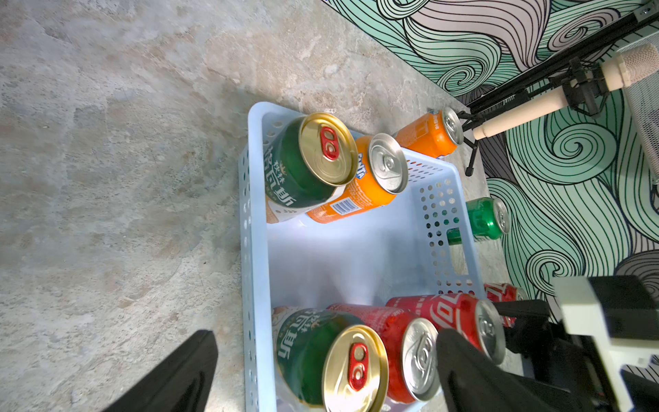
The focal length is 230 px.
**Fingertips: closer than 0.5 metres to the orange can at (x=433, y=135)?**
yes

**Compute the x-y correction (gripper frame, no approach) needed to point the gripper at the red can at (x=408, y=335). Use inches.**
2.6 inches to the right, then 3.0 inches down

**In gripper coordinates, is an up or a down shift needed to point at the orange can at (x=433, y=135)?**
up

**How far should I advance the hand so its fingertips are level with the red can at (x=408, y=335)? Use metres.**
0.057 metres

